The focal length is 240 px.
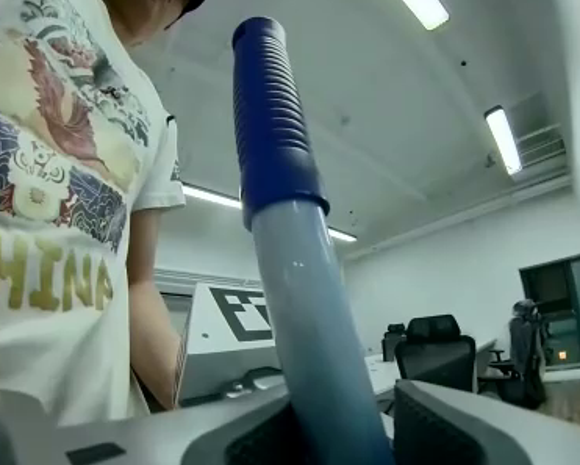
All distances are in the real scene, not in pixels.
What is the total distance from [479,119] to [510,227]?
1879mm

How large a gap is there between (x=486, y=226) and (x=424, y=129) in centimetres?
205.5

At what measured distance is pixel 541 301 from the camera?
2.24 m

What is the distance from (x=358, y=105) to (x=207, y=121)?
74.33 inches

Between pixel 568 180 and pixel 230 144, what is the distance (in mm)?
4943

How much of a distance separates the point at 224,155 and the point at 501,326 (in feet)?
16.61

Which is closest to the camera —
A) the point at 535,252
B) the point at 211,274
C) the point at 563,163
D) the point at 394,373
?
the point at 394,373

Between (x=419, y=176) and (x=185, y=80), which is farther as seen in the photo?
(x=419, y=176)

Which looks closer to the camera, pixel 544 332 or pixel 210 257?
pixel 544 332

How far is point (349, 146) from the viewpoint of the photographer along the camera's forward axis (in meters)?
3.15

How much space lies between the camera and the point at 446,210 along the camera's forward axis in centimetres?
375.9

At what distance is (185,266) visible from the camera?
421.5 cm

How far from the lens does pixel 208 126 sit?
3.05m

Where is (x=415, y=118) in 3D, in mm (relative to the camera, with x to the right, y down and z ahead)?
(1533, -1549, 2666)

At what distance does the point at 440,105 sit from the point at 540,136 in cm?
170.7

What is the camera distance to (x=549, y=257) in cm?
218.0

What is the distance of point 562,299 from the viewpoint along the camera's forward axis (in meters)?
1.97

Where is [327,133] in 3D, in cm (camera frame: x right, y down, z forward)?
(44.2, -128.9, 298.3)

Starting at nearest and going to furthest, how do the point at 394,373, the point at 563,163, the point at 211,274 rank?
the point at 394,373 → the point at 563,163 → the point at 211,274

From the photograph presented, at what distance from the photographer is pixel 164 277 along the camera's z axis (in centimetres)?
396.9

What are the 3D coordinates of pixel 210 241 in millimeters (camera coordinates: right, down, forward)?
(-1515, 159, 4573)

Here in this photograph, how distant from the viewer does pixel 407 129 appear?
2.84 meters
